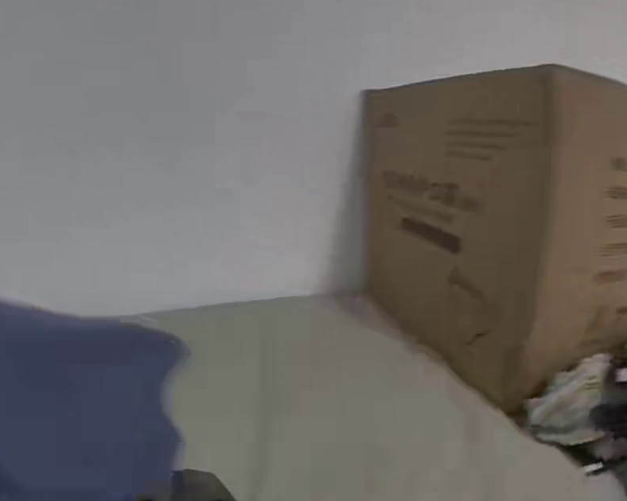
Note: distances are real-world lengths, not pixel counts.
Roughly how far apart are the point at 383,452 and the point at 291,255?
2.031 feet

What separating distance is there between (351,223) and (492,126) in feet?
1.72

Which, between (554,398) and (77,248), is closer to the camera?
(554,398)

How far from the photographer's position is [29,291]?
908 millimetres

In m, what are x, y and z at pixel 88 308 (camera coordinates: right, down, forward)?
(-0.527, 0.134, 0.965)

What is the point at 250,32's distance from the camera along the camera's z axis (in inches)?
37.12

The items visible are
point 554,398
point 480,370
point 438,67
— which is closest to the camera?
point 554,398

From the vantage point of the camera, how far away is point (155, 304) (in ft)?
3.34

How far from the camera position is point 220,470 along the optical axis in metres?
0.50

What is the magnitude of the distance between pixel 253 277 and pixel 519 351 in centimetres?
64.7

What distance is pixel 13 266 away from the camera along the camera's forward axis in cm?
88.2

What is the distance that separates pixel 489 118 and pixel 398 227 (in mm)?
369

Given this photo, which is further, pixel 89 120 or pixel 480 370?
pixel 89 120

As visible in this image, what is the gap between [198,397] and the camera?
66.4cm

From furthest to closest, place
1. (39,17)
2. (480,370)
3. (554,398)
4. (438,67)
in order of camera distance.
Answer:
(438,67) > (39,17) > (480,370) > (554,398)

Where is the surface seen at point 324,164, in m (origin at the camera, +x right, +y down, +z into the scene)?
(0.030, -0.204, 1.077)

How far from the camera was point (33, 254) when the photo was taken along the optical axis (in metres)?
0.89

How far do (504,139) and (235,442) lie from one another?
57.5 cm

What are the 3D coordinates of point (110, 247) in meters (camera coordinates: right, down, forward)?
(-0.457, -0.011, 0.953)

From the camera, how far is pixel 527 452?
1.792 feet

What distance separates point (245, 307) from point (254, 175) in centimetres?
30.9

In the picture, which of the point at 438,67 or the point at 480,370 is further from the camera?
the point at 438,67

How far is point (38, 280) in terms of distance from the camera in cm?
91.0
